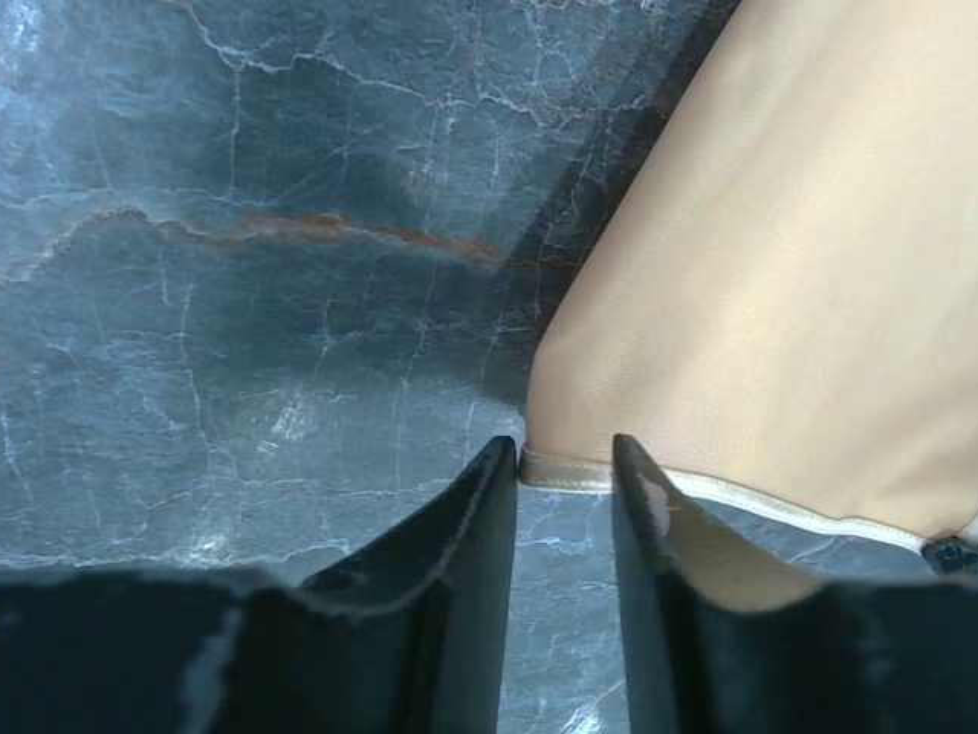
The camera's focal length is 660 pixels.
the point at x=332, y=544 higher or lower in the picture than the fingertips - Lower.
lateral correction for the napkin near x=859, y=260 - Right 9.2cm.
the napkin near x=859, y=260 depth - 20.3cm.
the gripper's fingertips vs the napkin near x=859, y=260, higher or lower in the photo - Lower.
